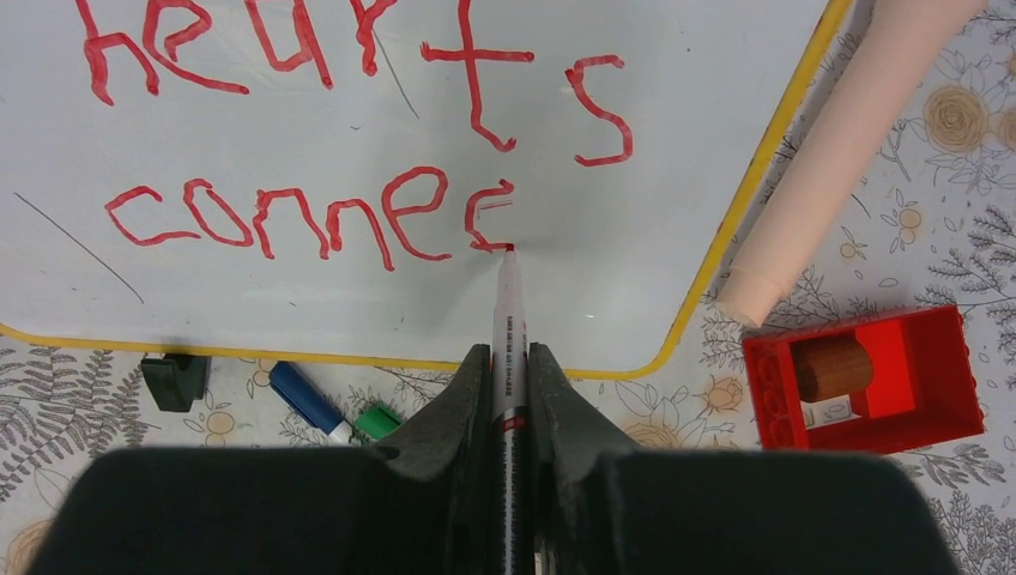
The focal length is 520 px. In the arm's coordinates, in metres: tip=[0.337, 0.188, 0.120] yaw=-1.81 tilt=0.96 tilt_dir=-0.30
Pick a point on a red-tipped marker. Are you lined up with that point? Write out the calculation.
Red-tipped marker: pixel (508, 300)
Spot straight below the gripper: (510, 357)
Gap right in the picture ≈ -0.001 m
Gap up in the picture ≈ 0.016 m
Picture right, in the arm's axes = (cos(yaw), sin(yaw)) = (cos(-1.81), sin(-1.81)) = (-0.237, -0.972)
Picture up, in the arm's axes = (-sin(yaw), cos(yaw)) = (0.972, -0.237)
Move = gap right × picture right + gap up × picture up = -0.001 × (-0.237, -0.972) + 0.016 × (0.972, -0.237) = (0.016, -0.003) m
New position = tip + move = (0.337, 0.188) + (0.016, -0.003) = (0.353, 0.185) m
Length of the move = √(0.016² + (-0.003)²) = 0.016 m
Lined up (within 0.02 m)? 0.016 < 0.02, so yes
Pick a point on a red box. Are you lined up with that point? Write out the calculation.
Red box: pixel (863, 377)
Spot straight below the gripper: (510, 357)
Gap right in the picture ≈ 0.175 m
Gap up in the picture ≈ -0.016 m
Picture right, in the arm's axes = (cos(yaw), sin(yaw)) = (cos(-1.81), sin(-1.81)) = (-0.237, -0.972)
Picture up, in the arm's axes = (-sin(yaw), cos(yaw)) = (0.972, -0.237)
Move = gap right × picture right + gap up × picture up = 0.175 × (-0.237, -0.972) + (-0.016) × (0.972, -0.237) = (-0.057, -0.166) m
New position = tip + move = (0.337, 0.188) + (-0.057, -0.166) = (0.280, 0.022) m
Length of the move = √((-0.057)² + (-0.166)²) = 0.176 m
Lined up (within 0.02 m)? 0.176 ≥ 0.02, so no
